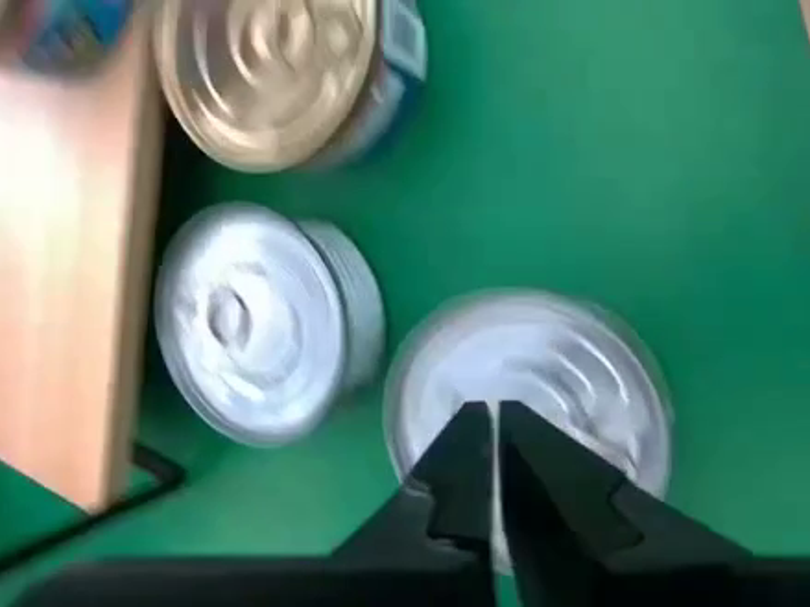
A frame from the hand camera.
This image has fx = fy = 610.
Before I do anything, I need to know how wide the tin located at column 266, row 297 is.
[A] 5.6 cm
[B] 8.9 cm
B

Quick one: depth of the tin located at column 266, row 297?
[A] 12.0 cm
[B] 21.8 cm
B

